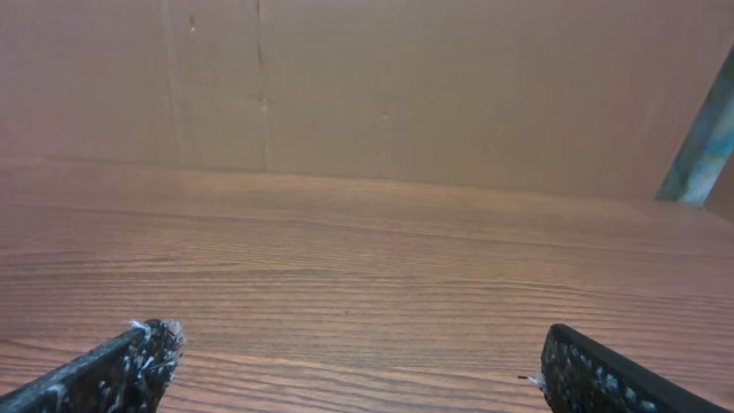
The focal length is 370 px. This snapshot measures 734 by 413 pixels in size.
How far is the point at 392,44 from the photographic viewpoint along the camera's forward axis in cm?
53.7

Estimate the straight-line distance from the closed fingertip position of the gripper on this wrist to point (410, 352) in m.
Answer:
0.237

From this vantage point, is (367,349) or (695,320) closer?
(367,349)

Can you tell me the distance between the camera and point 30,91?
588mm

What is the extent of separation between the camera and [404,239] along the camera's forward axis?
0.466m

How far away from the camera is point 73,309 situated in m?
0.330

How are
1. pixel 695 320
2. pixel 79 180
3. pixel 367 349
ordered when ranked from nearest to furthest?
pixel 367 349, pixel 695 320, pixel 79 180

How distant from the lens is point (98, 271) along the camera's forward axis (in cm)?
37.8

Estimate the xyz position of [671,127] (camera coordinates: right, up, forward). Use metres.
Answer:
(0.477, 0.119, 0.571)

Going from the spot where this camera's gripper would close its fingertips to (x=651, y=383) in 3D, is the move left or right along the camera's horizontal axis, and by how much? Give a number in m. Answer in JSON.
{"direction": "right", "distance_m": 0.049}

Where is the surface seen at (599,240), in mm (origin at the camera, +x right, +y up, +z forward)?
(314, -48, 492)

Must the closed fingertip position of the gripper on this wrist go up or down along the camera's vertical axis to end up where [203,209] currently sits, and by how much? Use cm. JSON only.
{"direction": "up", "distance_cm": 2.8}

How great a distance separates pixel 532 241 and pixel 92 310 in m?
0.489

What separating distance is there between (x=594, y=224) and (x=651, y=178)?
0.179 meters

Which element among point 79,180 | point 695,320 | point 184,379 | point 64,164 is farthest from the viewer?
point 64,164

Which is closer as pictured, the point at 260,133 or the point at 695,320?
the point at 695,320

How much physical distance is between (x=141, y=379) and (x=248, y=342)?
250mm

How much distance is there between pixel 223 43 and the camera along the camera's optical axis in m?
0.546

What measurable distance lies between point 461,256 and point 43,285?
1.422 feet

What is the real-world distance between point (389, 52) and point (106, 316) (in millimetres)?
469

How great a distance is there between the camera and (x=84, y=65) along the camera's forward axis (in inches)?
22.36

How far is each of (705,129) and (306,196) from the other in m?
0.624

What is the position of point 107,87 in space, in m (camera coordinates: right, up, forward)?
(-0.405, 0.184, 0.581)

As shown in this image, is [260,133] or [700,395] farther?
[260,133]

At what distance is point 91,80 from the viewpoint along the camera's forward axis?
22.74 inches

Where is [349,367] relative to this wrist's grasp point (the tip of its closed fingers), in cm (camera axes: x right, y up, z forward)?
(-1.1, -9.5, 20.0)

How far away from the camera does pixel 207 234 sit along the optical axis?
45.1 cm
